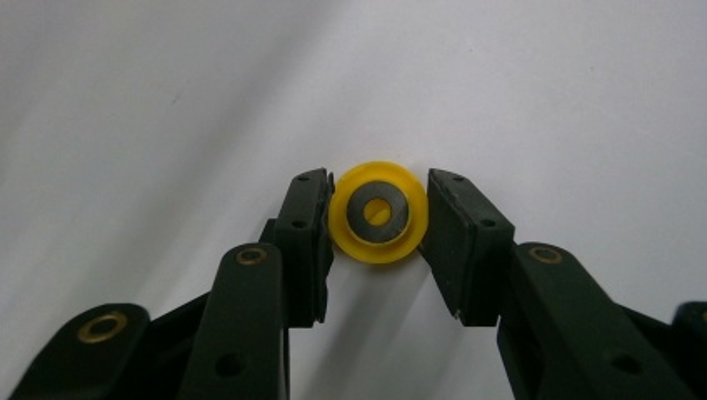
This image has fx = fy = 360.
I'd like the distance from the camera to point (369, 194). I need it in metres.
around 0.094 m
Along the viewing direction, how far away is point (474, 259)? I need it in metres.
around 0.075 m
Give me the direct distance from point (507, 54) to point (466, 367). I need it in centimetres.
around 10.6 cm
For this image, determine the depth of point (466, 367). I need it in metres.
around 0.106 m
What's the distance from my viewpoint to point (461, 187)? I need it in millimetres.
around 92 mm
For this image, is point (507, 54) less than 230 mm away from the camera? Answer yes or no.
yes
